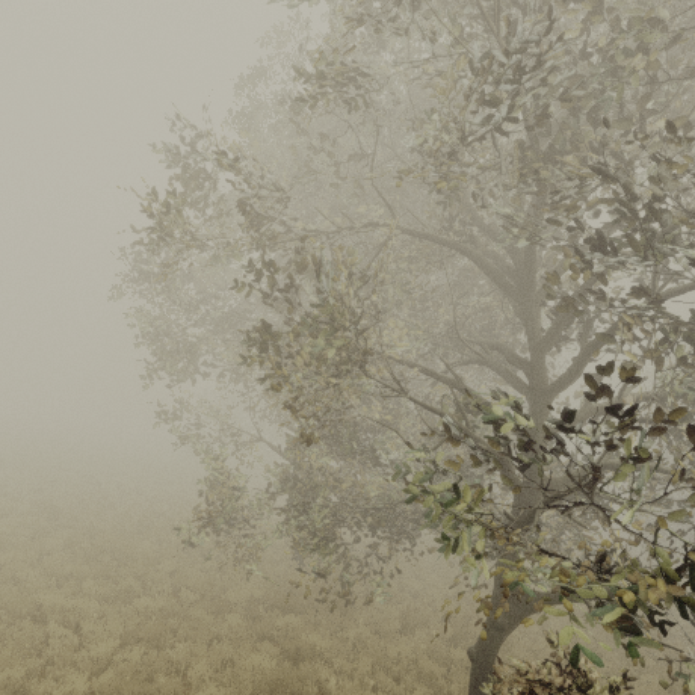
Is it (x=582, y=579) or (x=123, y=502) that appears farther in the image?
(x=123, y=502)

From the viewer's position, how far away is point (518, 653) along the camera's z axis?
12051mm

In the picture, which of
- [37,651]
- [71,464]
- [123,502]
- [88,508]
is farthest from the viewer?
[71,464]

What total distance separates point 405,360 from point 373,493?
4.04 m

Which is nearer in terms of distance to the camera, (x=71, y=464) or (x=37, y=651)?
(x=37, y=651)

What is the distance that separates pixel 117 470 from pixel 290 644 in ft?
73.5

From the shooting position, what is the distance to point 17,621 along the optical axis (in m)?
8.73

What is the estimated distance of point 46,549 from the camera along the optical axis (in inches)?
497

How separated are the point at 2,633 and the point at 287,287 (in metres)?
8.27

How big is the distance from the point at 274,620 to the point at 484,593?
8812mm

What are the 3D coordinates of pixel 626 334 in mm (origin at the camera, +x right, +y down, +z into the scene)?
(3187, -125, 5742)

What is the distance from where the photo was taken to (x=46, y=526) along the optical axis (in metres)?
15.1

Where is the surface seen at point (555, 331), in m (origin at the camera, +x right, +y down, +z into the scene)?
(3.64, -0.25, 8.76)

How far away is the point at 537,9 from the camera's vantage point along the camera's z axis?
6710 millimetres

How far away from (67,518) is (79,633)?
24.8 feet

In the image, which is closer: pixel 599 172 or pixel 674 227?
pixel 599 172

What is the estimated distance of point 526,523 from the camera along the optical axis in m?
7.49

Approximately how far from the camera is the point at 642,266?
528 cm

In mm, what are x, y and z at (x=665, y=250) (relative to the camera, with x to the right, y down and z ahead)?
(3195, -963, 5097)

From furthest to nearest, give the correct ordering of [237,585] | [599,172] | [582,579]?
[237,585], [599,172], [582,579]

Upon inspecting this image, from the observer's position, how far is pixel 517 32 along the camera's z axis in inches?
185

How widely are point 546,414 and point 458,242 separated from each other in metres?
3.66

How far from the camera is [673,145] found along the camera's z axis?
4.61 meters
